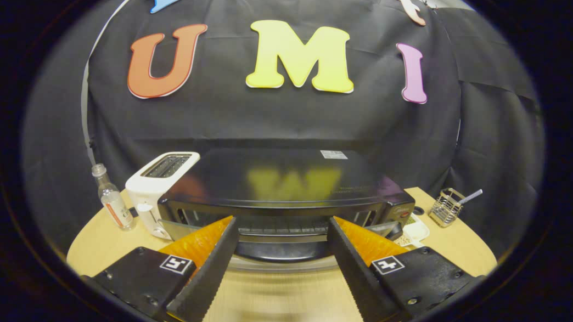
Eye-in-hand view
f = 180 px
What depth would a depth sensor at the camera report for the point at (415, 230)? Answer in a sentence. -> From the viewpoint of this photo, the point at (415, 230) is 33.9cm away.
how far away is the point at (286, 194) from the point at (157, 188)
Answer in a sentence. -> The Euclidean distance from the point at (157, 188) to the point at (286, 194) measures 22.4cm.
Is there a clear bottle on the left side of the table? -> Yes, there is.
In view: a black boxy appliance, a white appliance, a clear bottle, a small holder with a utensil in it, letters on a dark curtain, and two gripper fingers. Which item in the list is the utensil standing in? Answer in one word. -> Holder
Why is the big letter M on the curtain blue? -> It isn't blue; the M is yellow.
